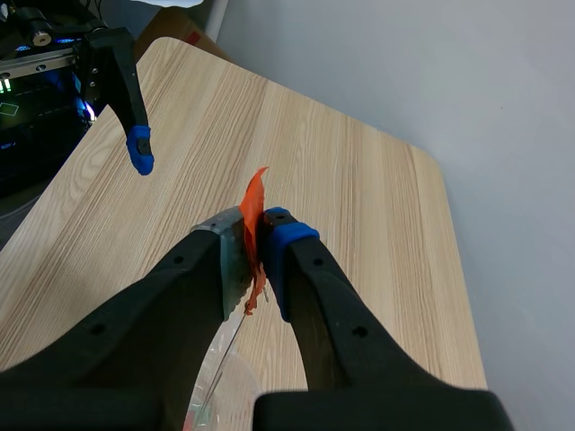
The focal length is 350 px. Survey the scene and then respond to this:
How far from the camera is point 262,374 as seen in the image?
36.2 cm

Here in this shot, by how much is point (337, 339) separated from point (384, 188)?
0.564 metres

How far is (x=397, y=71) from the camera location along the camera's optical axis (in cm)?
68.4

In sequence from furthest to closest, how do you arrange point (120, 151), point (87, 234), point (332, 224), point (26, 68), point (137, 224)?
point (332, 224), point (120, 151), point (137, 224), point (87, 234), point (26, 68)

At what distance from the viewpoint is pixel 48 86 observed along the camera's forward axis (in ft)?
3.385

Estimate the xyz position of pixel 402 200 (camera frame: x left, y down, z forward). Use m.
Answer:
(-0.189, -0.022, 0.605)

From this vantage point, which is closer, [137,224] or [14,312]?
[14,312]

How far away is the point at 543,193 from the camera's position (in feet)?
2.043

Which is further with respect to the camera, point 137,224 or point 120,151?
point 120,151

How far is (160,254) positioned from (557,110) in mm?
632

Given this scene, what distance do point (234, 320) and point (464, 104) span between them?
55.3 cm

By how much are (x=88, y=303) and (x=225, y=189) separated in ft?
0.691

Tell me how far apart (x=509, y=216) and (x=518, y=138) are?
0.156 metres

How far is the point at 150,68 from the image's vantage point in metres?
0.542

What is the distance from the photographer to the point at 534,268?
0.688 metres

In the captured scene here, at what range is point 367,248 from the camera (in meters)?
0.512

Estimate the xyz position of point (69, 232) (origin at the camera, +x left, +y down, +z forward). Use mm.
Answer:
(235, 20, 366)

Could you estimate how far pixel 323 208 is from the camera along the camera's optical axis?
52.5 centimetres

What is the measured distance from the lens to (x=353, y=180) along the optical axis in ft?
1.920

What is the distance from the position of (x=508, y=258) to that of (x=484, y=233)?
0.069 metres

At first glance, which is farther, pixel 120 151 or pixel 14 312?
pixel 120 151

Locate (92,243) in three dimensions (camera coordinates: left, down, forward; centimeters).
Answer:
(21.1, 3.2, 36.8)

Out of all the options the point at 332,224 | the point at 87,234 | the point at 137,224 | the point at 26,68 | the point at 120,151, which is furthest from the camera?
the point at 332,224
